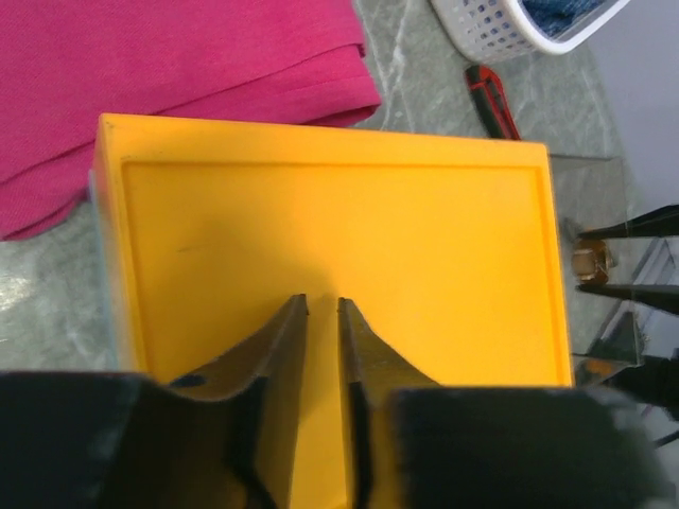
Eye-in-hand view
The Euclidean distance from the gripper fingertips to the pink cloth at pixel (260,60) is 0.19 metres.
Only counting the approach direction, the basket at pixel (491,31) is forward of the fingertip plane by 0.32 metres.
Relative to my fingers, the basket at pixel (491,31) is on my right.
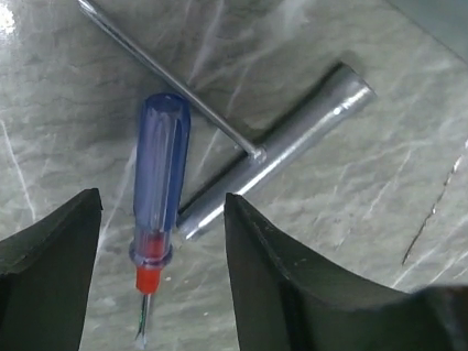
The Euclidean distance from the gripper fingertips to the screwdriver at pixel (164,120) is 0.03 metres.
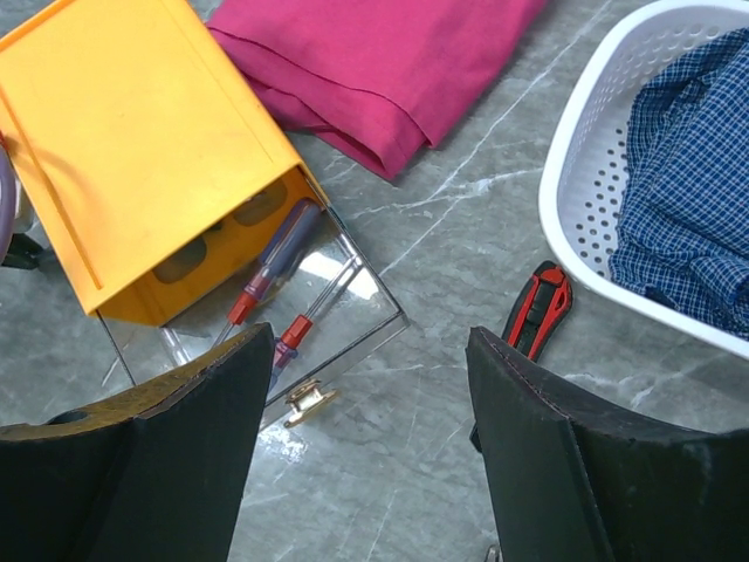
The Euclidean distance from the gripper fingertips to the white basket at pixel (583,180) is 0.32 metres.
